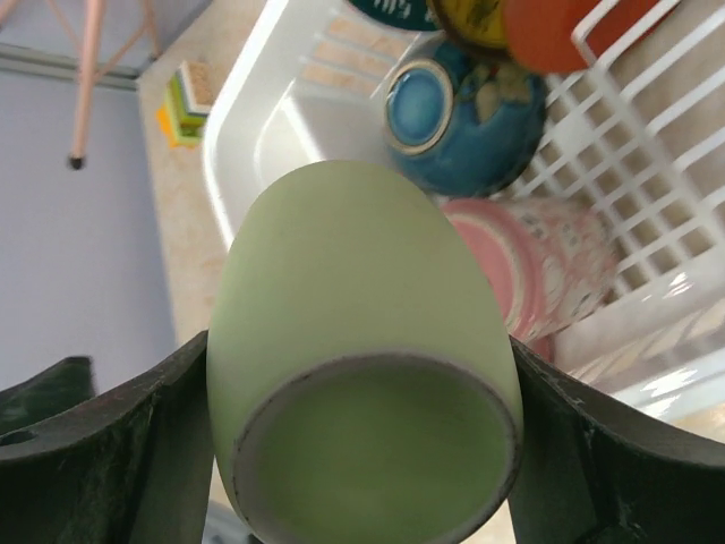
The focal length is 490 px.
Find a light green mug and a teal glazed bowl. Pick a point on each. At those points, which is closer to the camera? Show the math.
Light green mug: at (367, 405), depth ~ 9.2 cm
Teal glazed bowl: at (465, 112), depth ~ 30.8 cm
Comparison: 9.2 < 30.8
Answer: light green mug
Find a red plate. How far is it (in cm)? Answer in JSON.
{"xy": [551, 25], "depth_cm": 26.8}
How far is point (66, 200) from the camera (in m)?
0.762
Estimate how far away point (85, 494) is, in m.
0.066
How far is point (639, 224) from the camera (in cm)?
30.3
